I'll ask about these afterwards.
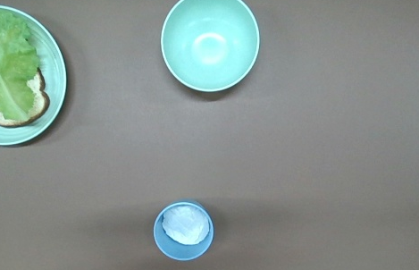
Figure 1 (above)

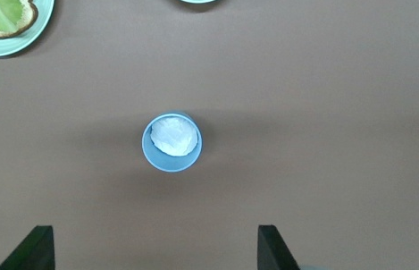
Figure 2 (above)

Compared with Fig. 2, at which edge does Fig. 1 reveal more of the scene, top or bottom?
Top.

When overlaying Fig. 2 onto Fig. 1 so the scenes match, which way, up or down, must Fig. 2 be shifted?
Down.

